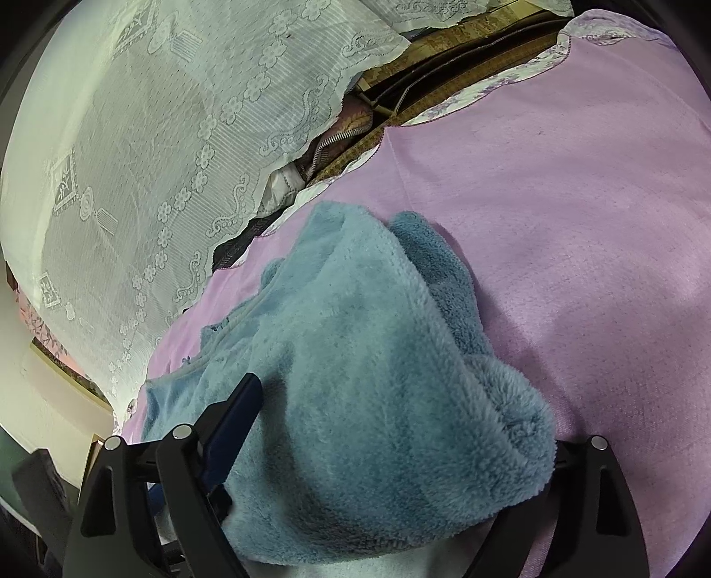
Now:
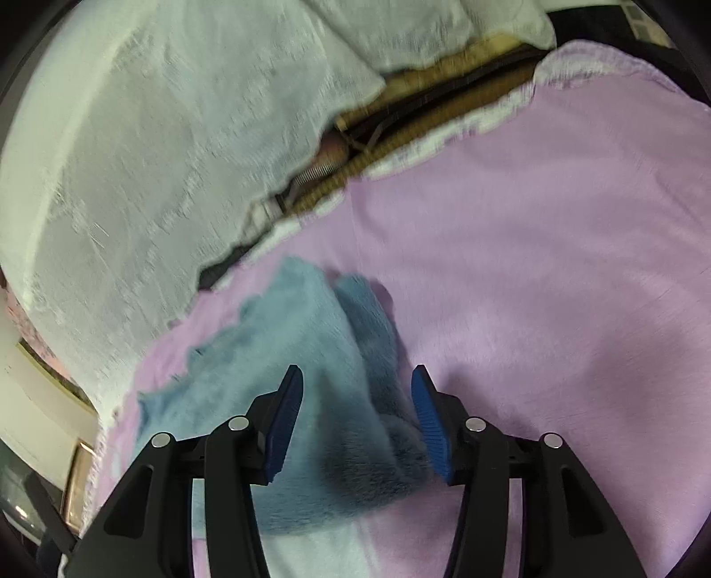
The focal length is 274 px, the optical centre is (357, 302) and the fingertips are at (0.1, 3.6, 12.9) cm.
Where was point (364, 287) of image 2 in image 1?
[422, 223]
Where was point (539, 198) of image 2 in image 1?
[599, 134]
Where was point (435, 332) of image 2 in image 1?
[529, 268]
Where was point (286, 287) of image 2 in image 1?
[320, 235]
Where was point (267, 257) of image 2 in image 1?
[292, 219]
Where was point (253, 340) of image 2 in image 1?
[279, 303]
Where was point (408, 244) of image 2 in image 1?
[464, 184]
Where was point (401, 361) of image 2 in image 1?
[485, 310]
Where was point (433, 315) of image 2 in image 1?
[520, 248]
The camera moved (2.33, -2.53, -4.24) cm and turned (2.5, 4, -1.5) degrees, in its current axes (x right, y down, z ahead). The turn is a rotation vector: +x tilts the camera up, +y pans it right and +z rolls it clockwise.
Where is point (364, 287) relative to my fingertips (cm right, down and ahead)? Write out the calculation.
Same point in image 1: (422, 223)
Lens distortion: small
Corrected for the turn = (422, 223) rotated by (-2.5, -4, 1.5) degrees = (403, 238)
Shift in y = 238 - 287 = -49 px
Pixels from centre = 238 - 302 = -64 px
Depth = (focal length × move down - pixels from centre × move ahead) / shift = (274 × (-2.53) - (-64) × (-4.24)) / (-49) = (-693.22 - 271.36) / (-49) = -964.58 / (-49) = 19.7 cm
Right of the camera = (x - centre x) × depth / focal length = (364 - 357) × 19.7 / 274 = 0.5 cm
Down from the camera = (y - centre y) × depth / focal length = (287 - 302) × 19.7 / 274 = -1.1 cm
From the fingertips = (right, down, depth) - fingertips = (0.5, -1.1, 19.7) - (0.1, 3.6, 12.9) = (0.4, -4.7, 6.8) cm
Between the fingers? no
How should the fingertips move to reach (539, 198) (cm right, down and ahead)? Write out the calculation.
Same point in image 1: (599, 134)
Lens distortion: too large to triangulate
Estimated depth ≈ 15.0 cm
Right of the camera ≈ 12.7 cm
Down from the camera ≈ -7.3 cm
From the fingertips = (right, down, depth) - fingertips = (12.7, -7.3, 15.0) - (0.1, 3.6, 12.9) = (12.6, -10.9, 2.1) cm
Between the fingers? no
